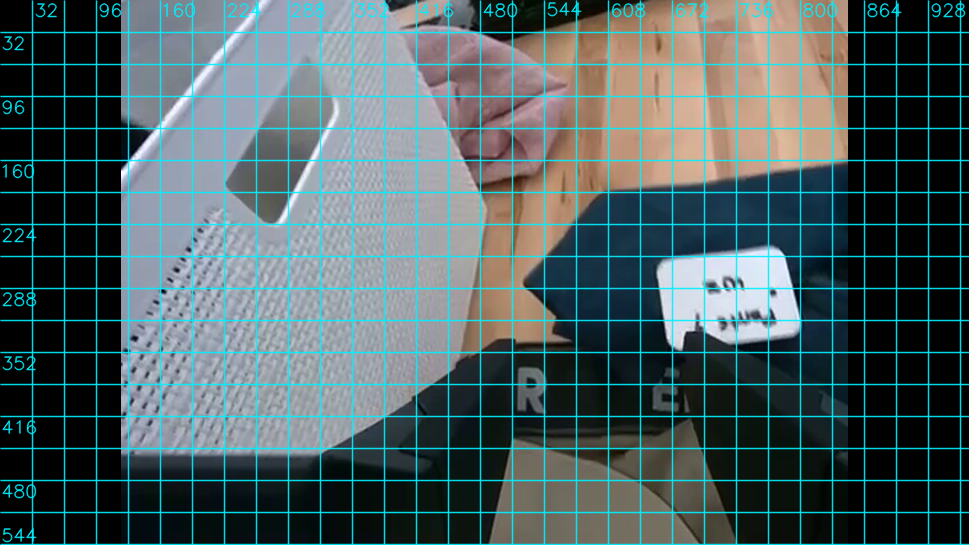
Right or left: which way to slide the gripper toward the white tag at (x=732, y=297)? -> right
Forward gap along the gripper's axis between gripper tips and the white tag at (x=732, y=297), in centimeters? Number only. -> 8.2
